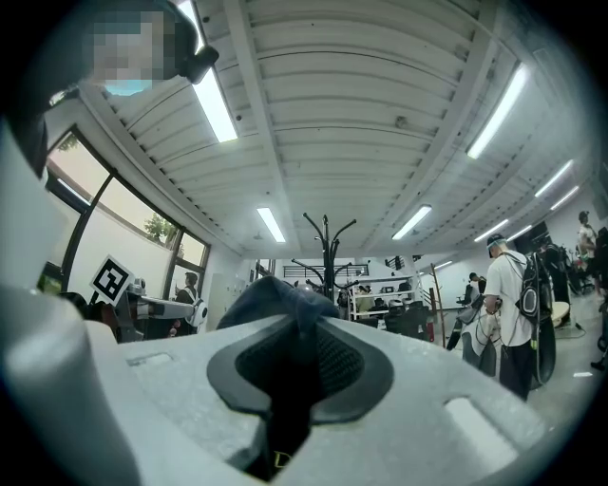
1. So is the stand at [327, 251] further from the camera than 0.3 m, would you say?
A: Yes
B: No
A
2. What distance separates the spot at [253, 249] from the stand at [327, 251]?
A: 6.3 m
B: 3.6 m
B
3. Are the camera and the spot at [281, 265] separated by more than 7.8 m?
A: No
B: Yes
A
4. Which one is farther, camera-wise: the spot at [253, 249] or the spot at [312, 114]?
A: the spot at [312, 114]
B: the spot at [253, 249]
B
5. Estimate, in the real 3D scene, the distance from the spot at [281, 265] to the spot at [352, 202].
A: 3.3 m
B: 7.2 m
A
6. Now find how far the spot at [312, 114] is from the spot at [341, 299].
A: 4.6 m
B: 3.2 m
A
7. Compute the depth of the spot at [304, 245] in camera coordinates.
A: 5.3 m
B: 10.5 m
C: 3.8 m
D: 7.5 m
C
